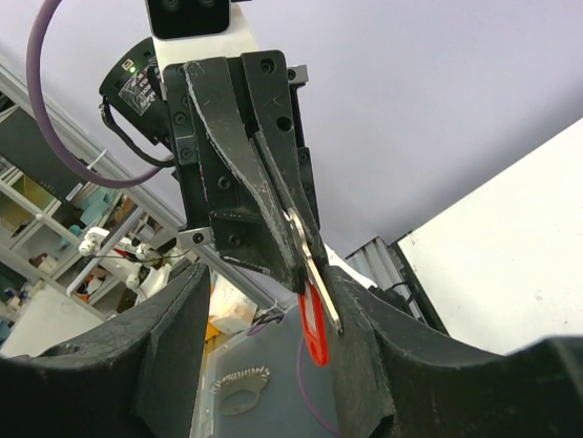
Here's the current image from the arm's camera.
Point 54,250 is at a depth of 282.6cm.
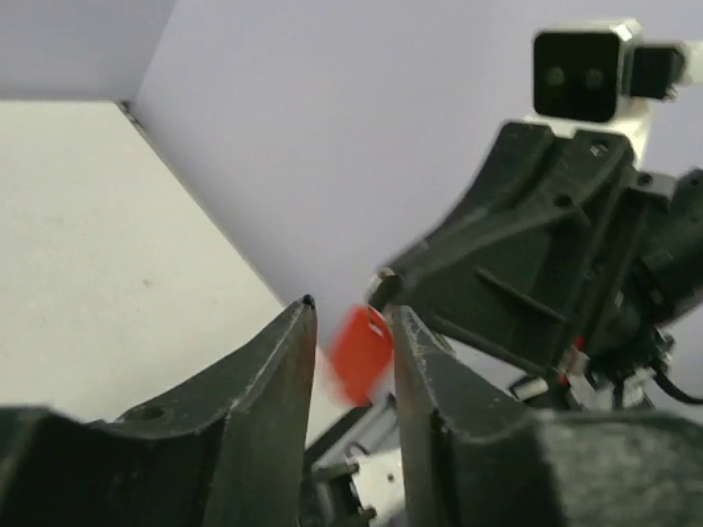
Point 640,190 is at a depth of 20.2cm.
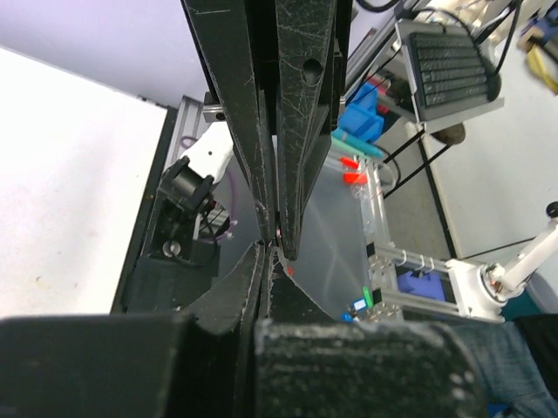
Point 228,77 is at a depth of 13.6cm.
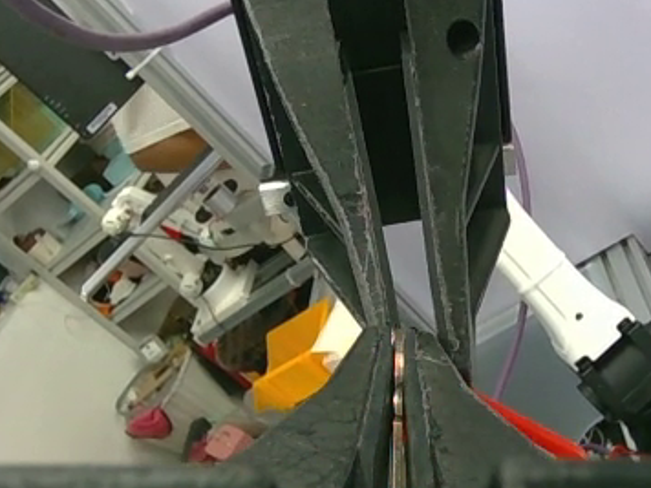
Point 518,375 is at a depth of 85.1cm.
